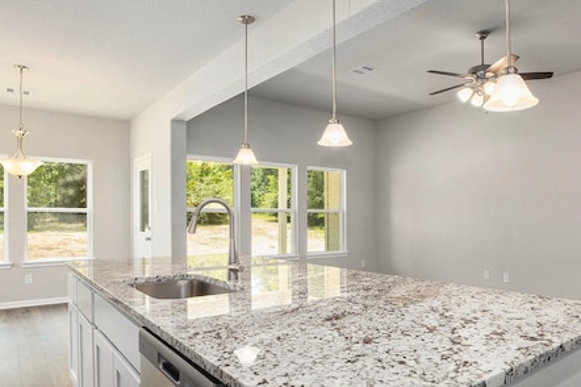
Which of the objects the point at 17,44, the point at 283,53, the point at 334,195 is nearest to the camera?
the point at 283,53

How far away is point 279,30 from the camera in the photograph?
10.6ft

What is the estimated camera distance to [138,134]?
6.36 meters

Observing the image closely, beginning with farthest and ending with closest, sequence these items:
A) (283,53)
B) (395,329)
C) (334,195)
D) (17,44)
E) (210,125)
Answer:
(334,195)
(210,125)
(17,44)
(283,53)
(395,329)

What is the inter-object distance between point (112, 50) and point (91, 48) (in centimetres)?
16

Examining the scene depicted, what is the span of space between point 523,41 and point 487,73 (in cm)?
88

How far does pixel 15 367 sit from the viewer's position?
356 cm

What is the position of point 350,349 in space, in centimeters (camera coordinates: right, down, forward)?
(14, 36, 97)

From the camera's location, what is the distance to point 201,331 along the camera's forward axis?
3.84ft

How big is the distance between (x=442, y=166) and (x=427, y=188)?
1.38 ft

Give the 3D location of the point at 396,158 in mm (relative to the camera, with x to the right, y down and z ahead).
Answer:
(1770, -572, 7002)

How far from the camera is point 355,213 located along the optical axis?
7133 millimetres

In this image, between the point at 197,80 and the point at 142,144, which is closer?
the point at 197,80

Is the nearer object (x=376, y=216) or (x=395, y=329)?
(x=395, y=329)

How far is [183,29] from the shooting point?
11.7 ft

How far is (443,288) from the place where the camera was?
5.53 ft

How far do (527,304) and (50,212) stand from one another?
6.37 m

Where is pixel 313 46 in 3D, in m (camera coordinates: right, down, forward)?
(0.17, -1.01, 3.01)

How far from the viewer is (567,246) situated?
15.5ft

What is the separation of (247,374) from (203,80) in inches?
155

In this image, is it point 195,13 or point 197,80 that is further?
point 197,80

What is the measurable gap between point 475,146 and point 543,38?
2.15 m

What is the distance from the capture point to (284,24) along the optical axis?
318cm
